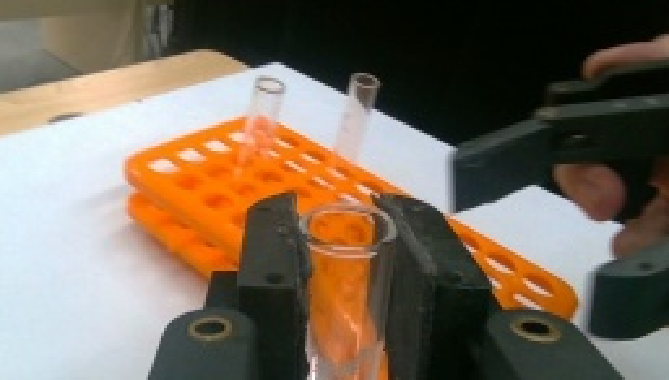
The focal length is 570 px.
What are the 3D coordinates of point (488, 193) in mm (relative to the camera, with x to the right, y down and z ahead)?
(54, 2, 206)

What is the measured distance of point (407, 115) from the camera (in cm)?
126.7

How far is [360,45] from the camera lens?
1303 mm

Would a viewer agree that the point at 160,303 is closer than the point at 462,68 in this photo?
Yes

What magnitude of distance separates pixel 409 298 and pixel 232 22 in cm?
146.8

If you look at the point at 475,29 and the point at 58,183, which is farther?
the point at 475,29

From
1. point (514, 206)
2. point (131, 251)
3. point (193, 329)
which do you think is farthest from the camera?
point (514, 206)

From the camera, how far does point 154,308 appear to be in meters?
0.294

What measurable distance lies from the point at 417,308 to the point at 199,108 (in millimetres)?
453

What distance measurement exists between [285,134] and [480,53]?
83.1 centimetres

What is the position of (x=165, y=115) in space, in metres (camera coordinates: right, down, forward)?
(-0.145, -0.063, 0.479)

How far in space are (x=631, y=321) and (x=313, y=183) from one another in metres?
0.236

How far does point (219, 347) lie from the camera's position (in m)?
0.067

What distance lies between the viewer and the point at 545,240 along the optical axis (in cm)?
44.3

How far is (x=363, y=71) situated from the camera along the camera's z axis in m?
1.316

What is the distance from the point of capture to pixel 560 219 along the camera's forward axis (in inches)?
18.79

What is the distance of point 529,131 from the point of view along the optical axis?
20.7 cm
